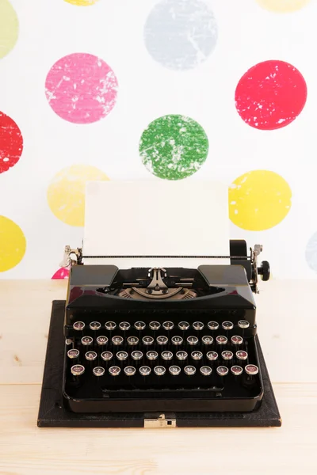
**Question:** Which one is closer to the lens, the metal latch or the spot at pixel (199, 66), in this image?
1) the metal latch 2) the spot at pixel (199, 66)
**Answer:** 1

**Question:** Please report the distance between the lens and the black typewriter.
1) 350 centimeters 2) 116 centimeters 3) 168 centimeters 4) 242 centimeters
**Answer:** 2

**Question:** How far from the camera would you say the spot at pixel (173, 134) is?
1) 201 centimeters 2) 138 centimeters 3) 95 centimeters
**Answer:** 2

